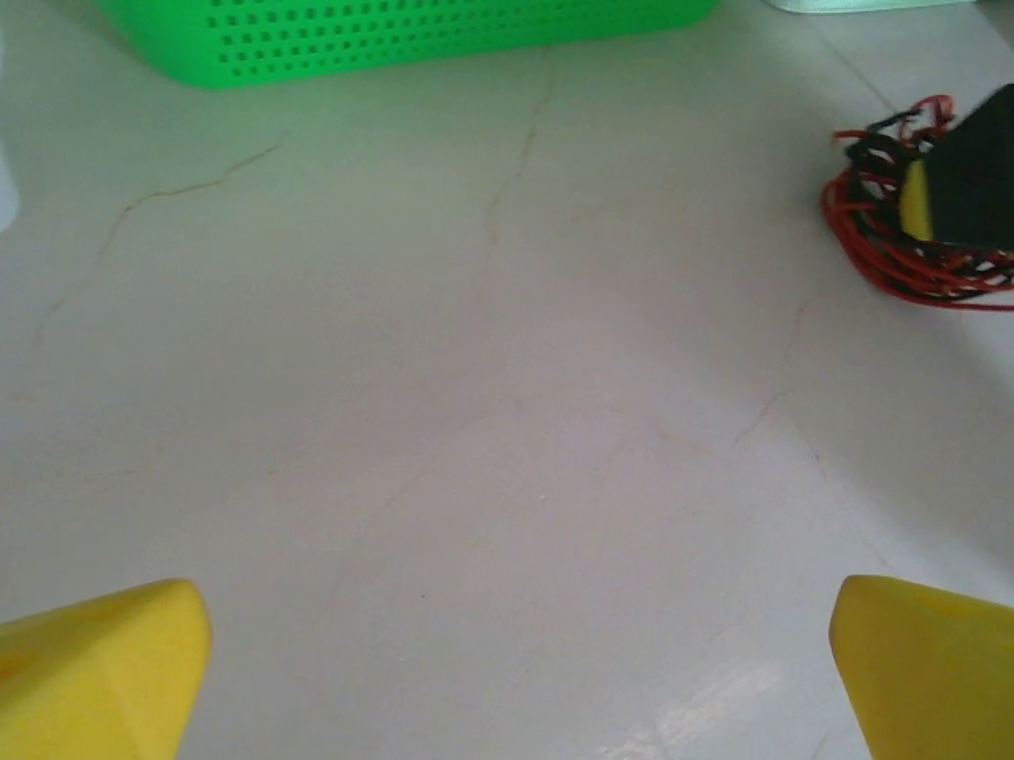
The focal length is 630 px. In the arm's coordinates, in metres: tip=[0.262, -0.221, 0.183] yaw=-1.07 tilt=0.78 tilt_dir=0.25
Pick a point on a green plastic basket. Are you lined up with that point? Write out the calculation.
Green plastic basket: at (209, 43)
Going straight down, the gripper lands at: (418, 588)
Gap right in the picture: about -0.093 m
Gap up in the picture: about 0.203 m
Picture right, in the arm's axes = (cos(yaw), sin(yaw)) = (cos(-1.07), sin(-1.07)) = (0.480, -0.877)
Picture up, in the arm's axes = (-sin(yaw), cos(yaw)) = (0.877, 0.480)
Move = gap right * picture right + gap up * picture up = -0.093 * (0.480, -0.877) + 0.203 * (0.877, 0.480) = (0.133, 0.179) m
Target = tip + move = (0.262, -0.221) + (0.133, 0.179) = (0.395, -0.042) m
Length of the move = sqrt(0.133^2 + 0.179^2) = 0.223 m
Lined up (within 0.02 m)? 0.223 >= 0.02, so no
